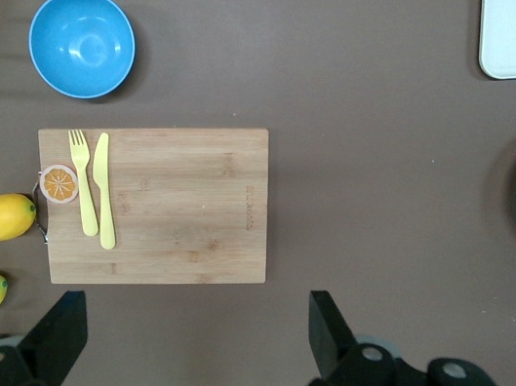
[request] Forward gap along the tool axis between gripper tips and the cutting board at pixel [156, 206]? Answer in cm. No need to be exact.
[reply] roughly 39 cm
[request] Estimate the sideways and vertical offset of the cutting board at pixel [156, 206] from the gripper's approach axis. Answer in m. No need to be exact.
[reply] left 0.09 m, then down 0.05 m
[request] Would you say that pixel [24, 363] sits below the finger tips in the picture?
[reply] yes
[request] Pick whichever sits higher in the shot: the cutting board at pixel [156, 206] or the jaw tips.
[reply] the cutting board at pixel [156, 206]
